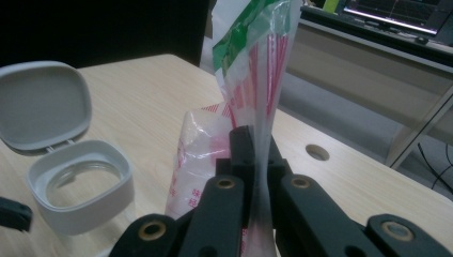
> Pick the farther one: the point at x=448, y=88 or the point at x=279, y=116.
point at x=448, y=88
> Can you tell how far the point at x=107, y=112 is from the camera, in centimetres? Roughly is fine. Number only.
44
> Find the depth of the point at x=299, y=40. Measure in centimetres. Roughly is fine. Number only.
159
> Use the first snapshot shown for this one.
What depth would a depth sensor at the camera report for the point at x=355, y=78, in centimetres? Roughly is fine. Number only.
147
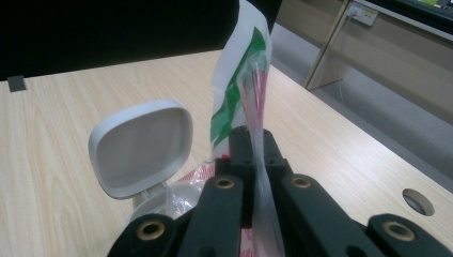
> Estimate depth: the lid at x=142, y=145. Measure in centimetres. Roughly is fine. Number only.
17
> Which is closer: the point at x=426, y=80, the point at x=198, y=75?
point at x=198, y=75
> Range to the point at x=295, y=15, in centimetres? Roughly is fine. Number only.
171
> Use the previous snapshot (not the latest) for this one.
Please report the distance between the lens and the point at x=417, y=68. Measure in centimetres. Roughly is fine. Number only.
125
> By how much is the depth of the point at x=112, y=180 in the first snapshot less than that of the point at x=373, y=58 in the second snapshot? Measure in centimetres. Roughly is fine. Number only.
113
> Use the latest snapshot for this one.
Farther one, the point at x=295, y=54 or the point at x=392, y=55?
point at x=295, y=54
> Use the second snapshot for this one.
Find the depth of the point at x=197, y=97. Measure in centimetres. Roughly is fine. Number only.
47
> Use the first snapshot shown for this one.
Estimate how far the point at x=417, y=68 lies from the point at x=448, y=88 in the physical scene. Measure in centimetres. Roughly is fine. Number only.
17
